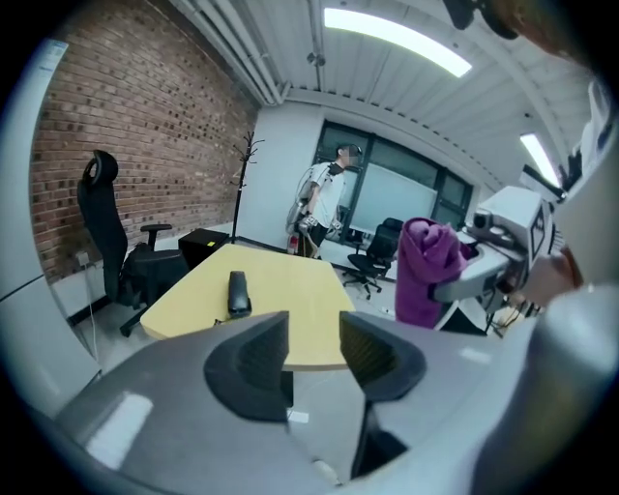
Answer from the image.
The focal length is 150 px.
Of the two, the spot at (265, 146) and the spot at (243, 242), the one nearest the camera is the spot at (265, 146).
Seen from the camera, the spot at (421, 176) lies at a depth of 228 centimetres.
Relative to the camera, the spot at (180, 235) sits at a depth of 137 centimetres.
